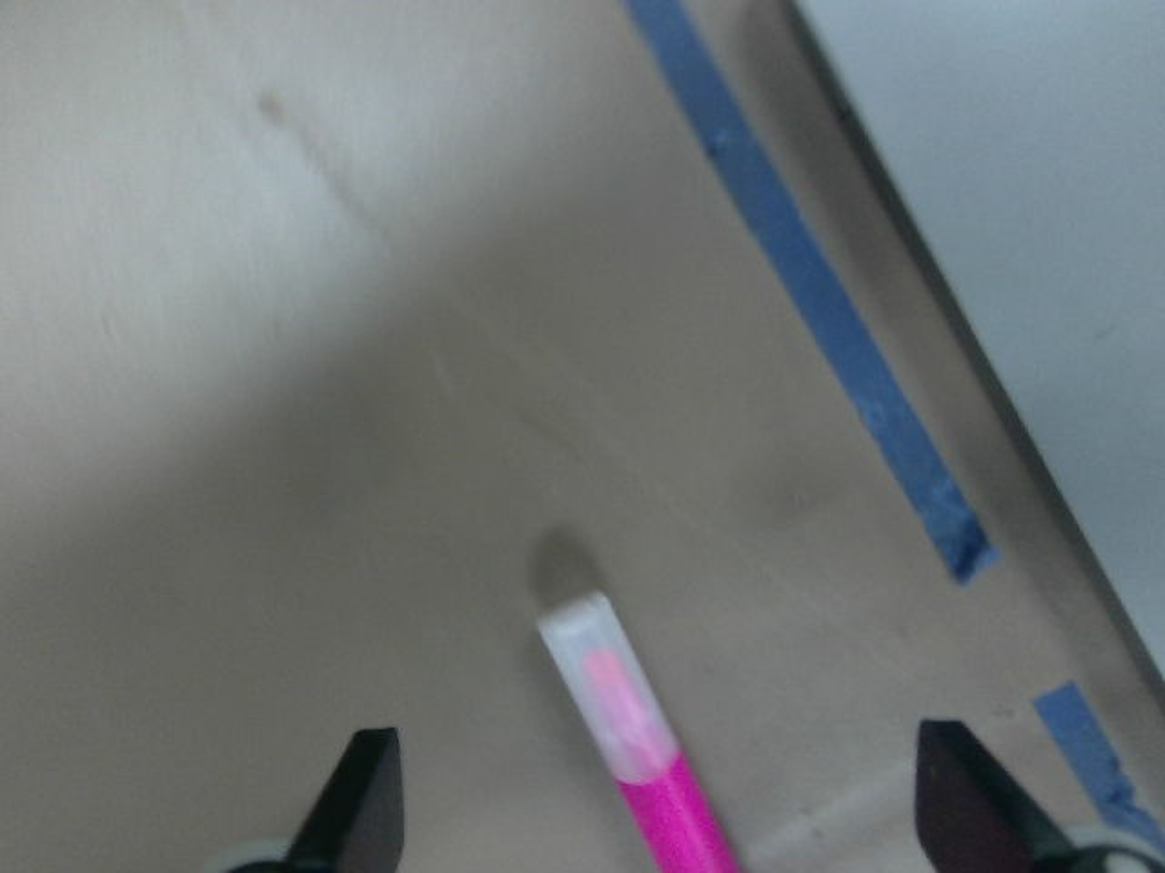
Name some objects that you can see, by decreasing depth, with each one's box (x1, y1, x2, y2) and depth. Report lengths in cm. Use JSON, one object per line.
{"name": "blue tape strip", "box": [1034, 682, 1165, 853], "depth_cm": 18.6}
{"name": "pink marker", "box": [539, 593, 737, 873], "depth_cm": 17.9}
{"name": "blue tape strip", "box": [626, 0, 996, 584], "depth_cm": 17.0}

